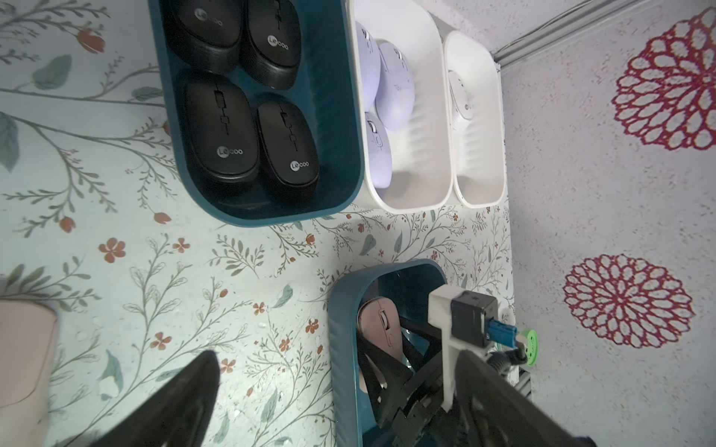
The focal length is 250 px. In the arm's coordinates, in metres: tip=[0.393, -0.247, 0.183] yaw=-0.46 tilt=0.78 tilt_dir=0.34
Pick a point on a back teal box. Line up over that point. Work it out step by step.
Back teal box: pixel (338, 116)
Spot straight below the gripper: (235, 287)
Gap right in the image ≈ 0.089 m
Gap up in the image ≈ 0.166 m
Image right, in the arm's axes = (cos(yaw), sin(yaw)) = (cos(-0.46), sin(-0.46)) = (0.896, -0.444)
Image up, in the arm's axes = (-sin(yaw), cos(yaw)) = (0.444, 0.896)
Move = gap right × image right + gap up × image up = 0.089 × (0.896, -0.444) + 0.166 × (0.444, 0.896) = (0.153, 0.109) m
Target = tip + move = (0.393, -0.247) + (0.153, 0.109) = (0.546, -0.138) m
Length of the move = √(0.153² + 0.109²) = 0.188 m
Lined up before the move (within 0.02 m)? 0.188 ≥ 0.02, so no
